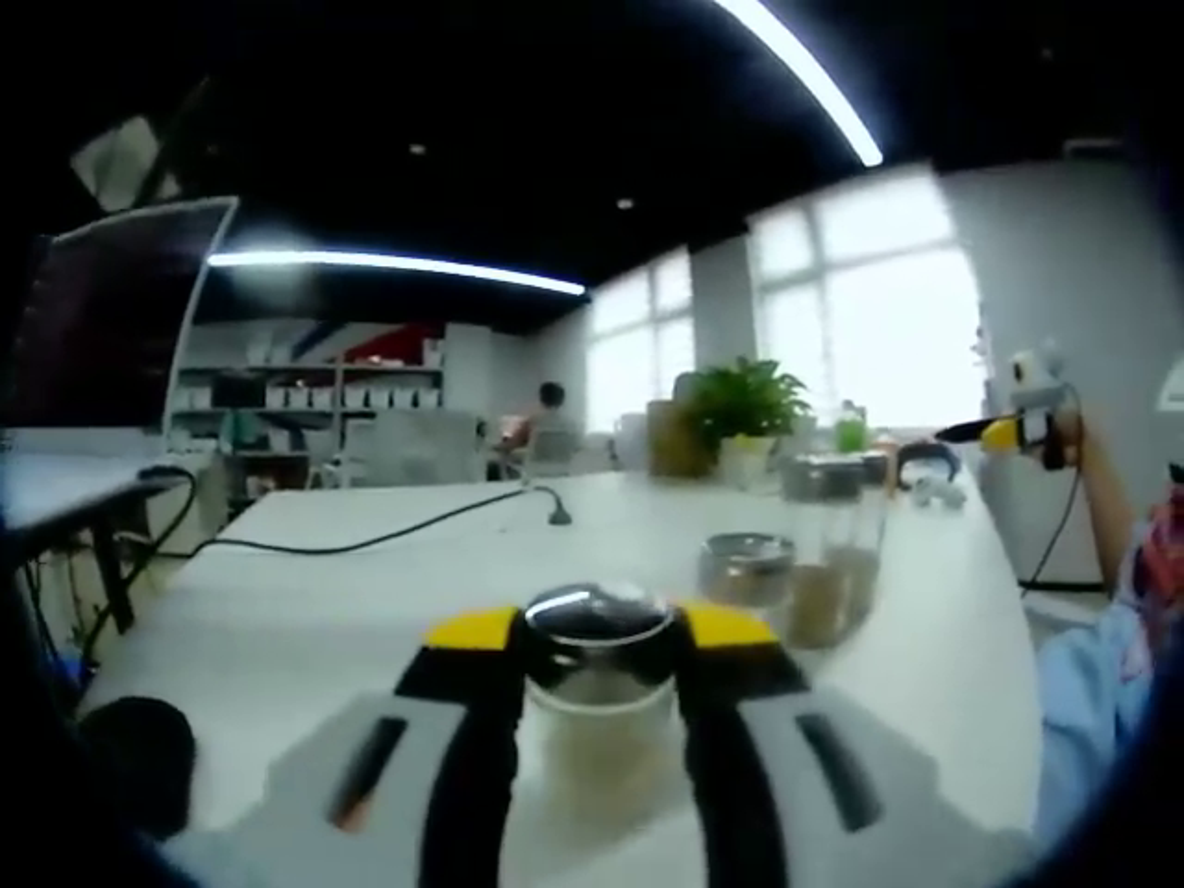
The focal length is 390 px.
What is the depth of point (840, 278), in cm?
213.3
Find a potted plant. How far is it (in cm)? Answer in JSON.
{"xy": [742, 406], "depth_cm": 99.5}
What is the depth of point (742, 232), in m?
2.705
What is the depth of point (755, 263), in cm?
268.4
